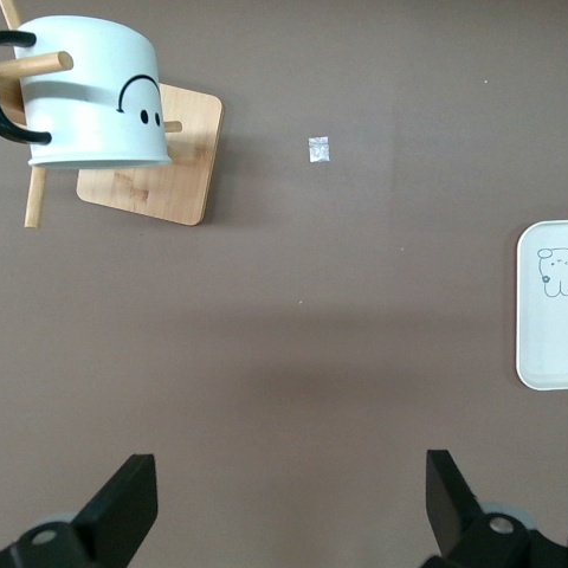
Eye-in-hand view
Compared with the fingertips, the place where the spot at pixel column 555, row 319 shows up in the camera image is higher.
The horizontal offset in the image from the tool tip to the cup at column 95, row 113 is 5 inches to the left.
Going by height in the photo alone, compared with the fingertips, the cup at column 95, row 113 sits higher.
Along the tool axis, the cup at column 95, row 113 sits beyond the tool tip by 6 inches.
